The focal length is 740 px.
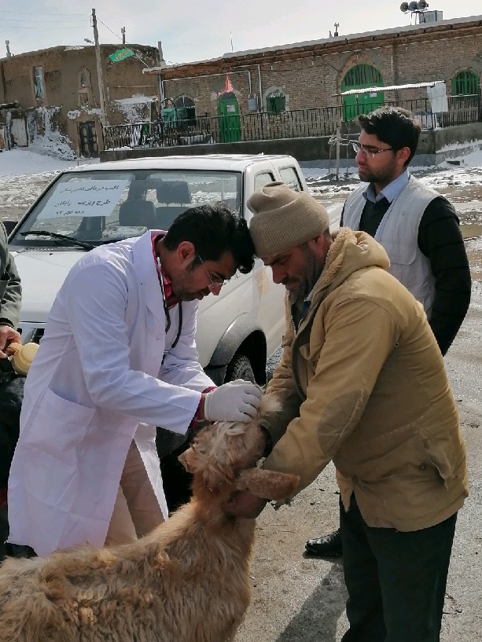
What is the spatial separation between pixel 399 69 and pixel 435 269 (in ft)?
91.3

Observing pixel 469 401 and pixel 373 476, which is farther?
pixel 469 401

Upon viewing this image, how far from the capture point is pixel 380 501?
8.34 feet

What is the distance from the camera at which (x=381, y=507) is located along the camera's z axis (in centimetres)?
254

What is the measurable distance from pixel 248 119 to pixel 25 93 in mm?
18329

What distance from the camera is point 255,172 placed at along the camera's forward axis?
6.04 metres

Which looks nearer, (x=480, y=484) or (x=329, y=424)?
(x=329, y=424)

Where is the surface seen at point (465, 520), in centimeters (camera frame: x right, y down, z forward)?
(132, 117, 458)

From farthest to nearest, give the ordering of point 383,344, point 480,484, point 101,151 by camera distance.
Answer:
point 101,151 → point 480,484 → point 383,344

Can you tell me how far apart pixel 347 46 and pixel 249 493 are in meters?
29.9

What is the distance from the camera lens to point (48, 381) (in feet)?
9.24

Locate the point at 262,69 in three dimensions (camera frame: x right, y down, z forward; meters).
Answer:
(0.93, -10.98, 31.83)

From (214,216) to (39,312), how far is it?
7.21 feet

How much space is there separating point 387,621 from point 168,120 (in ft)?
107

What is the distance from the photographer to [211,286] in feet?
9.18

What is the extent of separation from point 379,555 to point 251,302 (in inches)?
118

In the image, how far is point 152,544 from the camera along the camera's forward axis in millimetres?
2695

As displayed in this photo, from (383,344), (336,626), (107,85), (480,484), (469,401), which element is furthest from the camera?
(107,85)

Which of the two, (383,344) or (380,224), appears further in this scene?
(380,224)

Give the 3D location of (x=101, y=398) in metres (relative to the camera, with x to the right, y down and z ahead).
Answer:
(-0.50, 0.27, 2.64)

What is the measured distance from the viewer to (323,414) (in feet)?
7.45

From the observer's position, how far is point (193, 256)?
2691 mm

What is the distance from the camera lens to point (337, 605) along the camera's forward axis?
386 cm
